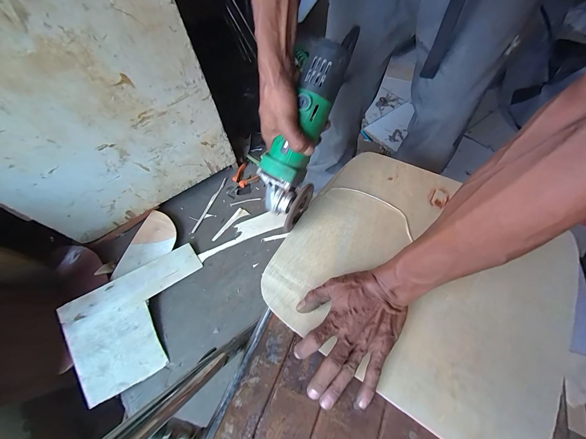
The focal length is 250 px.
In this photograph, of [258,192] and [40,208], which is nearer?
[40,208]

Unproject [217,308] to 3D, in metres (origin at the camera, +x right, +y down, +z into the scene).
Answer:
(-0.232, 0.275, 0.776)

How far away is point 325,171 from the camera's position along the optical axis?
0.680 meters

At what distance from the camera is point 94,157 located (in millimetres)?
679

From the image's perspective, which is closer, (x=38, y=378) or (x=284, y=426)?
(x=284, y=426)

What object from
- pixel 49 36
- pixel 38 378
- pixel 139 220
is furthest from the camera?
pixel 139 220

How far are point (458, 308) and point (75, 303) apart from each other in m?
0.927

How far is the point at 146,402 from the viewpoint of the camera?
64.9 centimetres

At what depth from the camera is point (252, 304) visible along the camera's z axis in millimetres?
768

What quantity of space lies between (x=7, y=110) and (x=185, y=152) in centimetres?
39.4

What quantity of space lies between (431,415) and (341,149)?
0.490 m

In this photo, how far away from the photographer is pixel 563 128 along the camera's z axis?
0.539 feet

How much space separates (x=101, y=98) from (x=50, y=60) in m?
0.101

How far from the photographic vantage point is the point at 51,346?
672 mm

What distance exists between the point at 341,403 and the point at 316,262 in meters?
0.180

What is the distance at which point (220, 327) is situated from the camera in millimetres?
747

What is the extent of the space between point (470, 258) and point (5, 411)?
0.976m

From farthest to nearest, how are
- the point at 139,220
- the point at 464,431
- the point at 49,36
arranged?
the point at 139,220 → the point at 49,36 → the point at 464,431

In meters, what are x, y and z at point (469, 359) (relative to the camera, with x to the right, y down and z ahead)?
(0.224, 0.178, 0.320)

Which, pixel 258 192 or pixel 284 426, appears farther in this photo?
pixel 258 192

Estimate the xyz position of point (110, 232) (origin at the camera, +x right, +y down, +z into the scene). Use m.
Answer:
(-0.639, 0.047, 0.884)

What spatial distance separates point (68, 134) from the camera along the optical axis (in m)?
0.609

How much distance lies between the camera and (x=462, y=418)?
289 mm
